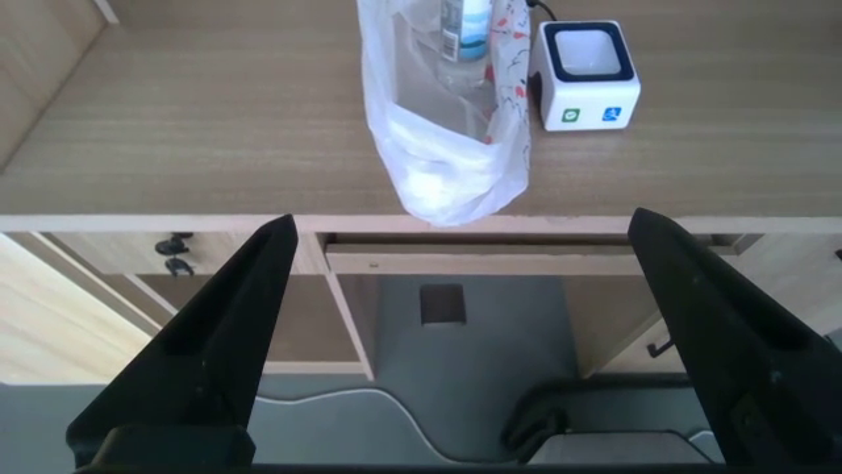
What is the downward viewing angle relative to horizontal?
~56 deg.

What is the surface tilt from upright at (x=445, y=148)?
~25 deg.

